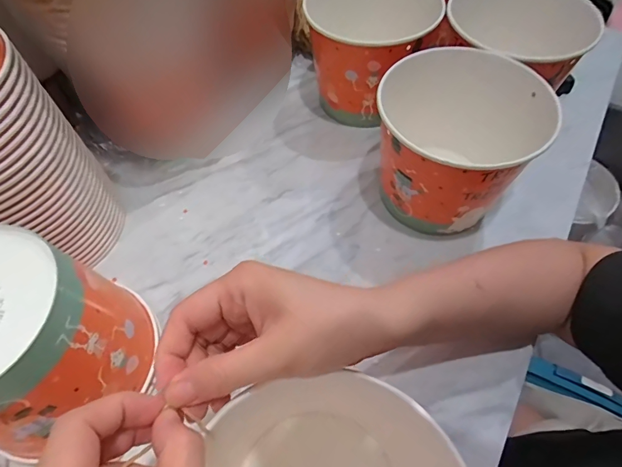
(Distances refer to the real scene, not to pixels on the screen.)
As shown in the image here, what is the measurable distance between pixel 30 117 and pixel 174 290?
0.204 meters

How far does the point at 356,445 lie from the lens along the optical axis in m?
0.318

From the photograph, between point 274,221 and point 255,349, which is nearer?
point 255,349

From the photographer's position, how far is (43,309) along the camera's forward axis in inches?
9.89

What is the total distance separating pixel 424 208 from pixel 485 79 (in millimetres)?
152

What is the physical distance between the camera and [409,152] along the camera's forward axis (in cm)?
34.4

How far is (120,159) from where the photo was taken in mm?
472

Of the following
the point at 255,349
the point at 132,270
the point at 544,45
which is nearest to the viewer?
the point at 255,349

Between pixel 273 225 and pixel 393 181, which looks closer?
pixel 393 181

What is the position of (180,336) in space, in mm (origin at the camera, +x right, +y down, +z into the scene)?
(-72, 57, 213)

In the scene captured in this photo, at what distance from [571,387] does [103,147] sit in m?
0.775

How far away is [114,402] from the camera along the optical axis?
0.179 metres

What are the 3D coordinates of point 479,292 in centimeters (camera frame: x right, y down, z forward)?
(11.7, 4.1, 26.8)

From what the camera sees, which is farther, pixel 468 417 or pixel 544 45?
pixel 544 45

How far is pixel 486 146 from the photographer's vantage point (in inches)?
17.94

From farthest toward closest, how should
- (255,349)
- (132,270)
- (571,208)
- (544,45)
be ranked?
1. (544,45)
2. (571,208)
3. (132,270)
4. (255,349)

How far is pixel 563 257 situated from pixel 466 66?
0.716 ft

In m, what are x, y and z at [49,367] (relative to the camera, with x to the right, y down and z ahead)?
(-0.174, 0.089, 0.257)

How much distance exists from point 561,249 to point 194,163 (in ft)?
1.369

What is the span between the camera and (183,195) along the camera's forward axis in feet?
1.572

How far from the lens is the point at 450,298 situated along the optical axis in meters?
0.258

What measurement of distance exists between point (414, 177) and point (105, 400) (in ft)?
0.985

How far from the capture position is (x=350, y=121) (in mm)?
537
